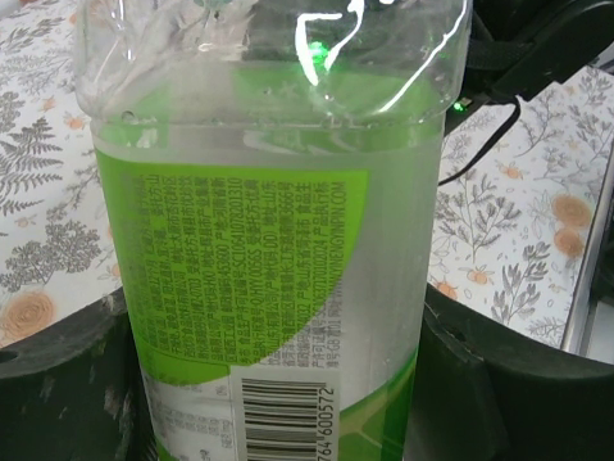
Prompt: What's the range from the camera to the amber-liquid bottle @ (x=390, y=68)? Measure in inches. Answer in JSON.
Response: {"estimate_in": null}

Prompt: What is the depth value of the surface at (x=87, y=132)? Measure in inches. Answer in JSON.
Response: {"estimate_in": 19.6}

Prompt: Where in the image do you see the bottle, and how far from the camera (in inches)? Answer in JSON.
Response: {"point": [271, 263], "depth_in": 2.8}

